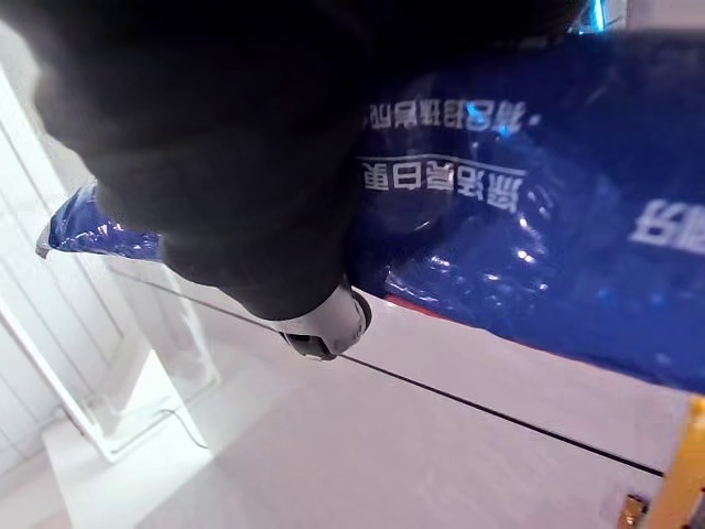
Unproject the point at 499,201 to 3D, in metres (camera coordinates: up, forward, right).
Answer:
(0.014, 0.062, 0.029)

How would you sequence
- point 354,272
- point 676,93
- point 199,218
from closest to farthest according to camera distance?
point 676,93 → point 199,218 → point 354,272

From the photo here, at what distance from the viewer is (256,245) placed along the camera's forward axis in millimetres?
78

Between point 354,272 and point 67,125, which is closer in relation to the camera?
point 67,125

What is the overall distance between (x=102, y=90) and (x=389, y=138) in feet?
0.17

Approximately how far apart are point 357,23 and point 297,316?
7.2 cm

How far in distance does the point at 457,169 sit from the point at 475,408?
0.36 meters

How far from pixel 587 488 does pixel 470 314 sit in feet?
1.16

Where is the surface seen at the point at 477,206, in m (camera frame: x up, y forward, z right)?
(0.014, 0.067, 0.027)

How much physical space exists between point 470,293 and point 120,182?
7.9 centimetres

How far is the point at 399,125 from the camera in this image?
0.219 ft

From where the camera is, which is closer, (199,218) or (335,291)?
(199,218)

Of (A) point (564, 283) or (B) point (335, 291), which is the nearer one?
(A) point (564, 283)

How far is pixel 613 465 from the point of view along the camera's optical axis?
281 mm

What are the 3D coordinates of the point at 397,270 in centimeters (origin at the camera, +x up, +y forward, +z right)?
(0.2, 8.6, 1.4)

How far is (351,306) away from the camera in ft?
0.35

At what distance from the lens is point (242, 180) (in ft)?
0.21

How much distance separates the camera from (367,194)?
0.08 metres

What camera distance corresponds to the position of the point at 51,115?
6.3 centimetres

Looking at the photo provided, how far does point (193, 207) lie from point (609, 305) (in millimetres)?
79

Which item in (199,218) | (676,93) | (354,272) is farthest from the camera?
(354,272)

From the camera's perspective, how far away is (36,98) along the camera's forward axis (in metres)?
0.06

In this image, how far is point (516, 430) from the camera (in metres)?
0.34
